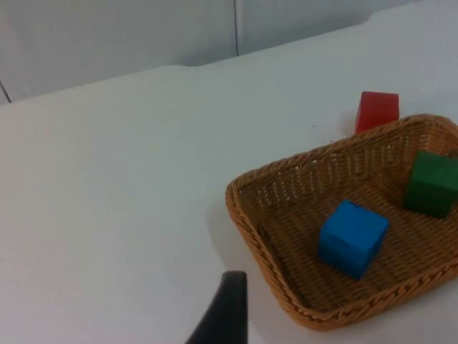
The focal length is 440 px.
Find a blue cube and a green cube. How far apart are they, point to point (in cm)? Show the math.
Blue cube: at (352, 234), depth ≈ 42.7 cm
Green cube: at (431, 193), depth ≈ 47.4 cm
Gap across the image ≈ 10.5 cm
Depth gap = 47.4 − 42.7 = 4.7 cm
Total distance = √(gap across the image² + depth gap²) = √(10.5² + 4.7²) = 11.5 cm
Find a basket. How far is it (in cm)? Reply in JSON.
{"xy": [280, 203], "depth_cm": 51.2}
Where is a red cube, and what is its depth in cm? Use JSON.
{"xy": [379, 107], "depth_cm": 58.2}
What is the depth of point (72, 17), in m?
0.664
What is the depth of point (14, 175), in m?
0.598
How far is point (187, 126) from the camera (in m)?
0.656
